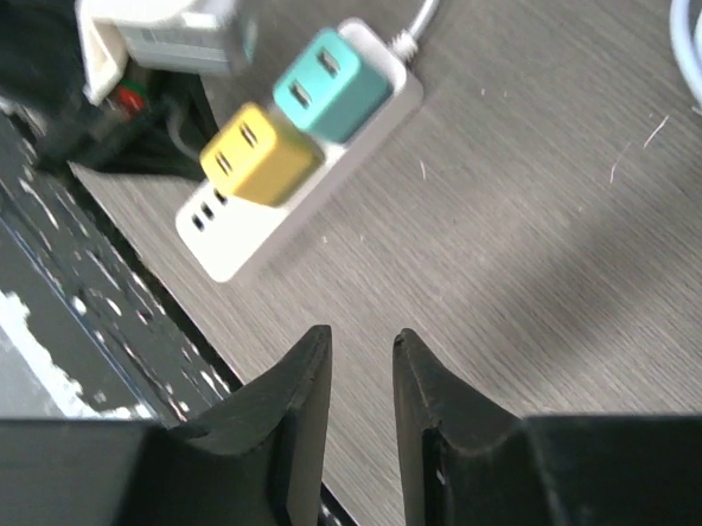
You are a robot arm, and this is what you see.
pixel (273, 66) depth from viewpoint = 0.31 m.
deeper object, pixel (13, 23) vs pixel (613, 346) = Pixel (613, 346).
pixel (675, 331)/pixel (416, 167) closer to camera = Pixel (675, 331).
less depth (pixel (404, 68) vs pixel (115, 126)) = Pixel (115, 126).
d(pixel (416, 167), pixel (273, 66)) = 0.11 m.
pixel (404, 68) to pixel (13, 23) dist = 0.17 m.
